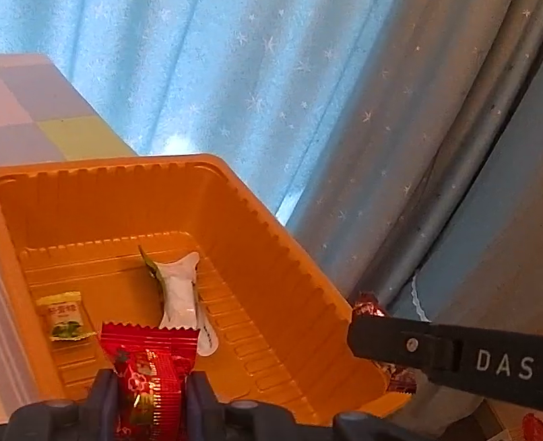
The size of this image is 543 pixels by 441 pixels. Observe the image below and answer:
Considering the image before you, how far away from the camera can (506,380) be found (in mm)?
125

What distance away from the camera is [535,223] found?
100.9 cm

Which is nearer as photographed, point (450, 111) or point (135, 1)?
point (135, 1)

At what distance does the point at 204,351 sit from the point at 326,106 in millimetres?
754

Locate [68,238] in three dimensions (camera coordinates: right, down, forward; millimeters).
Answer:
(-161, 13, 379)

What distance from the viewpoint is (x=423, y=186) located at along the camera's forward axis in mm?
1232

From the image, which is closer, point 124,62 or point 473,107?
point 124,62

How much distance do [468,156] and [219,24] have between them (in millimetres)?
666

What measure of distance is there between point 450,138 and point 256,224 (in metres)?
0.908

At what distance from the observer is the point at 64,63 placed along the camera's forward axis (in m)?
0.750

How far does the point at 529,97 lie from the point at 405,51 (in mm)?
301

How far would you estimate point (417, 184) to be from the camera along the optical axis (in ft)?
3.980

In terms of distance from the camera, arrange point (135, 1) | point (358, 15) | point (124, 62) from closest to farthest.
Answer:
point (135, 1) < point (124, 62) < point (358, 15)

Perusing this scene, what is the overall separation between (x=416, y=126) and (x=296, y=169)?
321 millimetres

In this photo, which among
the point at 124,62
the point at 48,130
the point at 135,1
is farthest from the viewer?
the point at 124,62

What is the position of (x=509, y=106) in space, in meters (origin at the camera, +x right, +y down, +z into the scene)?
(0.569, -0.269, 1.070)

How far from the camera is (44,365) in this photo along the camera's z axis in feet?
0.734

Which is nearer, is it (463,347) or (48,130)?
(463,347)

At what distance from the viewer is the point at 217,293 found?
0.406m

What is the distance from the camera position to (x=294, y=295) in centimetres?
37.2

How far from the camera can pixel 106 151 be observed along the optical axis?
1.700ft

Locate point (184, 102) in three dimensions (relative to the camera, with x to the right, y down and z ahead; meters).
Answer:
(-0.158, -0.225, 0.925)

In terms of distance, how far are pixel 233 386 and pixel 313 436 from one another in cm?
25.7
